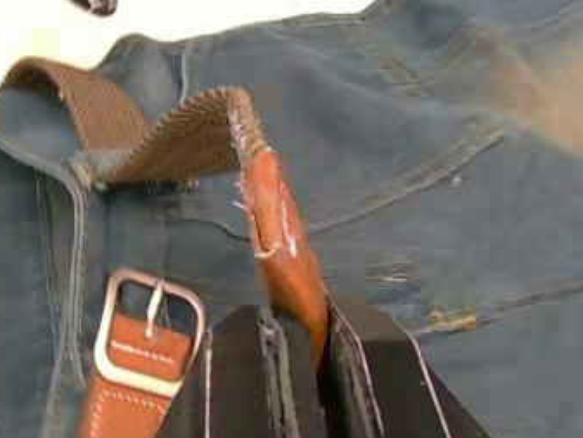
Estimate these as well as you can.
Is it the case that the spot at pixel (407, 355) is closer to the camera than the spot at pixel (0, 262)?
Yes
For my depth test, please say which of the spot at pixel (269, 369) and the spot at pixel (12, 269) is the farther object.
The spot at pixel (12, 269)
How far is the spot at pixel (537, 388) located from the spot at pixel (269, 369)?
Roughly 22.0 centimeters
